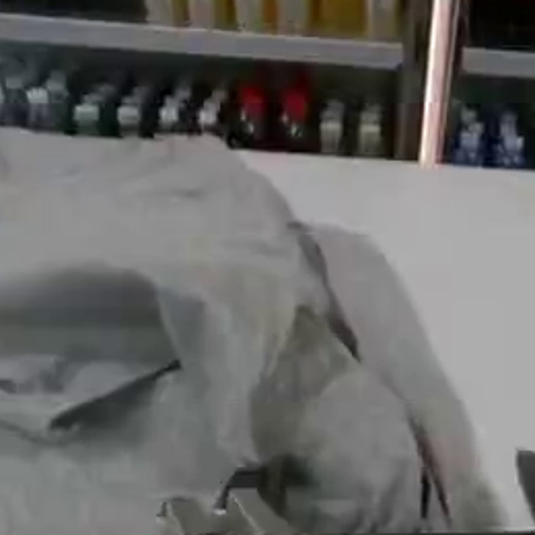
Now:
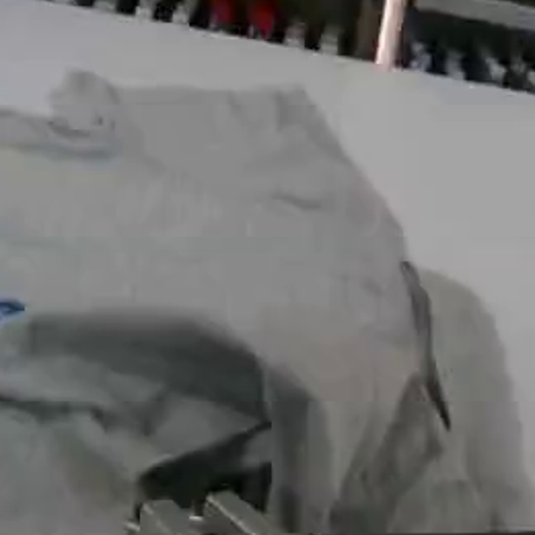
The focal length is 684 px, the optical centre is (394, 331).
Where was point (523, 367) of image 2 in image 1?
out of view
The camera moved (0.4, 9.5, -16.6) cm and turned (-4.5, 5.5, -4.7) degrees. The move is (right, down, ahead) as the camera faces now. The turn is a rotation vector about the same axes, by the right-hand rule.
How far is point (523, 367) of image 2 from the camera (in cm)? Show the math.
Same point in image 1: out of view, so can't triangulate
Depth by eye ≈ 33.2 cm
